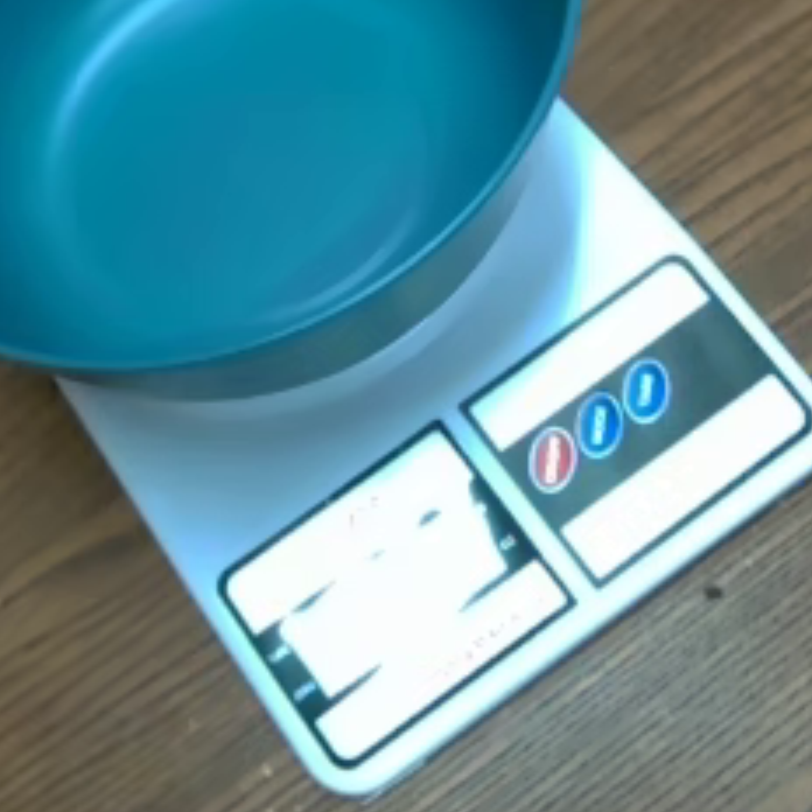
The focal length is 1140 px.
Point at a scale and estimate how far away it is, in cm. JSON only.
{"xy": [425, 512], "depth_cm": 27.5}
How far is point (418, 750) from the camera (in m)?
0.26
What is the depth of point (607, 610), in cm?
26.7
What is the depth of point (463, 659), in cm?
26.6
